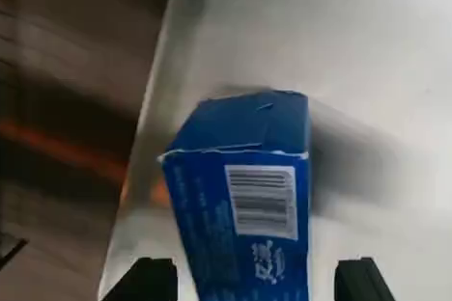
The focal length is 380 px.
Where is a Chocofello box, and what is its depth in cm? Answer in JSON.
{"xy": [235, 164], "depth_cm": 13.5}
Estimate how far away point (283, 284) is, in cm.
16.2
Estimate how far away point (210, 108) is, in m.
0.17
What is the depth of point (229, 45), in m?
0.18
